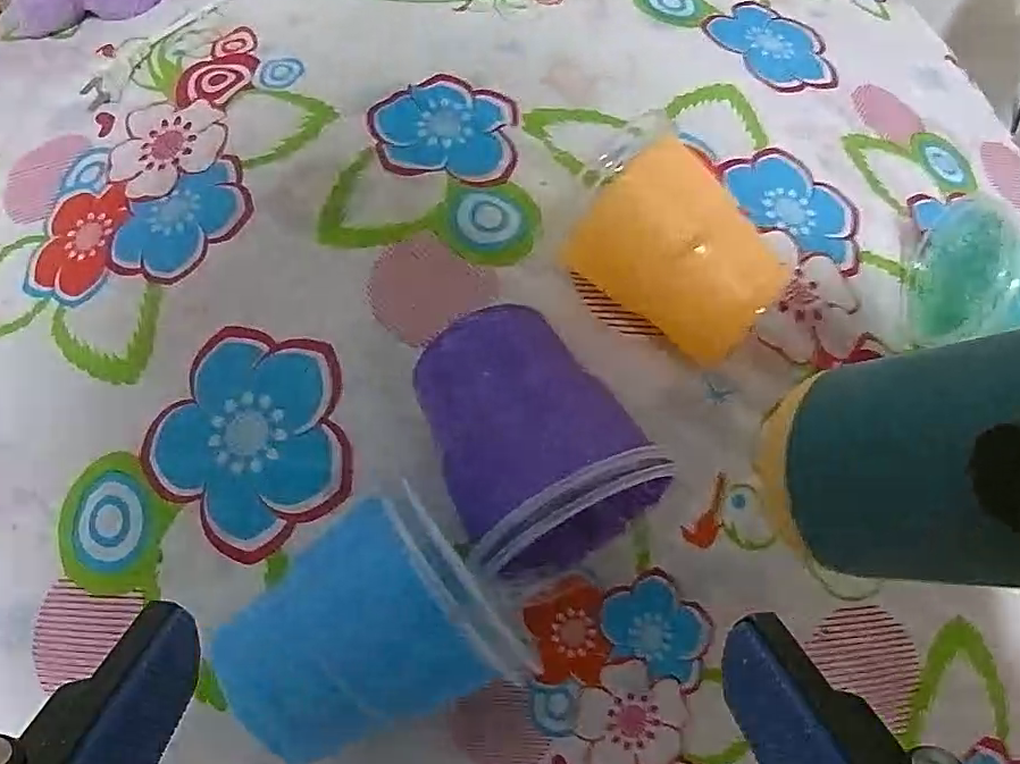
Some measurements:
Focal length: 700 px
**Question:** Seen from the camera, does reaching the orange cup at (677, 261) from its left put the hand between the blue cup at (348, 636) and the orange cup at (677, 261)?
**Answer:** yes

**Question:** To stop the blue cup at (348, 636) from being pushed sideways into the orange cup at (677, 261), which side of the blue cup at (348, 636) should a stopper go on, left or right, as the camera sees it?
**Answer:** right

